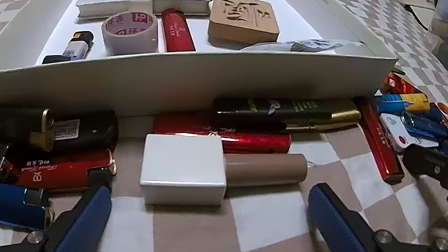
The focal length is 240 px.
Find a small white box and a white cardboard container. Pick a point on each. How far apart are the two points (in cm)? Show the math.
Small white box: at (182, 169), depth ≈ 10.7 cm
White cardboard container: at (141, 84), depth ≈ 12.6 cm
Difference across the image ≈ 4.8 cm
Depth difference = 12.6 - 10.7 = 1.9 cm
Distance = sqrt(difference across the image^2 + depth difference^2) = sqrt(4.8^2 + 1.9^2) = 5.2 cm
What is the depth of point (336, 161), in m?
0.139
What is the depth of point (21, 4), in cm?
25.2
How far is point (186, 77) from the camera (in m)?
0.128
